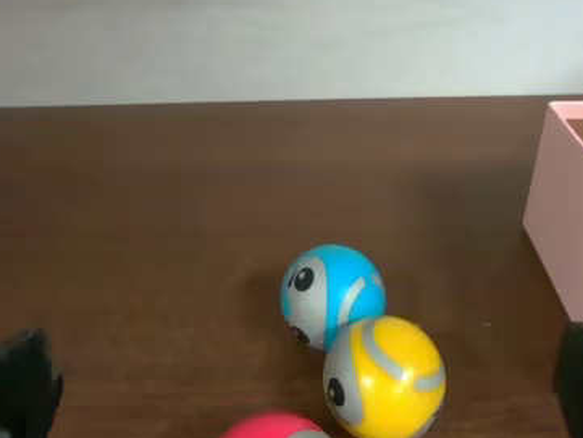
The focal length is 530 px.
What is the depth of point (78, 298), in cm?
35.1
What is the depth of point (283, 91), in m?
0.624
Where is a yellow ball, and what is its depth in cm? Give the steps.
Position in the image: (383, 362)
Edges: (323, 381), (444, 381)
Span in pixels = 444 - 323 = 121 px
Actual span ~ 5.5 cm
Depth = focal length * actual span / span in pixels = 530 * 5.5 / 121 = 24.1 cm
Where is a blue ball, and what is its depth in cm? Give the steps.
Position in the image: (333, 290)
Edges: (285, 321), (372, 264)
Span in pixels = sqrt((372 - 285)**2 + (321 - 264)**2) = 104 px
Actual span ~ 5.7 cm
Depth = focal length * actual span / span in pixels = 530 * 5.7 / 104 = 29.0 cm
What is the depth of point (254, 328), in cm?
32.2
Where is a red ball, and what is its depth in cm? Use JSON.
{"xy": [272, 433], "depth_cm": 20.3}
